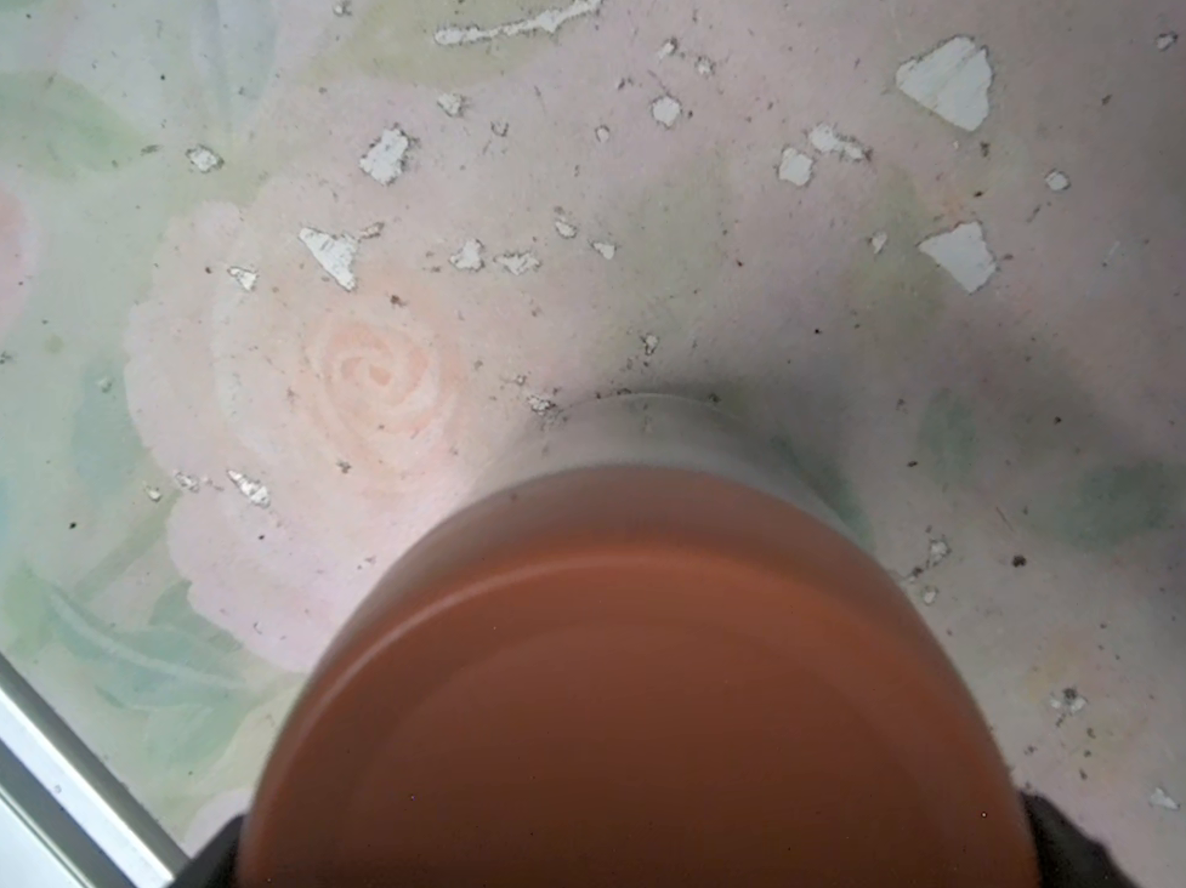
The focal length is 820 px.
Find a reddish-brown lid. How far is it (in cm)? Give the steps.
Pixel: (643, 826)
Endpoints: (266, 769), (1003, 769)
Size in pixels = 1003 - 266 = 737 px
True size: about 6.7 cm
Depth = focal length * true size / size in pixels = 820 * 6.7 / 737 = 7.5 cm
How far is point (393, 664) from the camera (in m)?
0.074
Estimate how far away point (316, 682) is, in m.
0.077
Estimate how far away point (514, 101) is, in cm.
18.5
